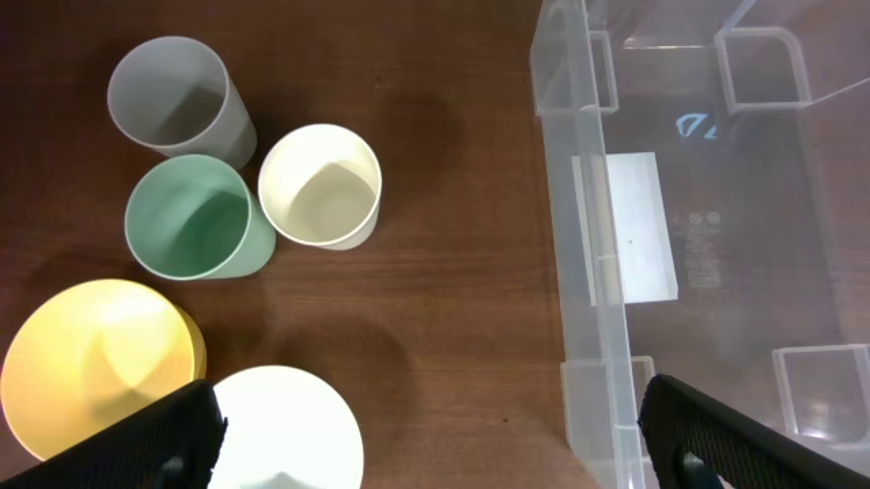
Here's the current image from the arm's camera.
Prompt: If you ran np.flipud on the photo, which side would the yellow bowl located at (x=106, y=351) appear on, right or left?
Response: left

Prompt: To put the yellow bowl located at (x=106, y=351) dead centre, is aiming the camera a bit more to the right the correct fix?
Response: no

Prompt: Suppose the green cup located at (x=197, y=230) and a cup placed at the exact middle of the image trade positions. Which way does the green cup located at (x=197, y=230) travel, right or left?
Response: right

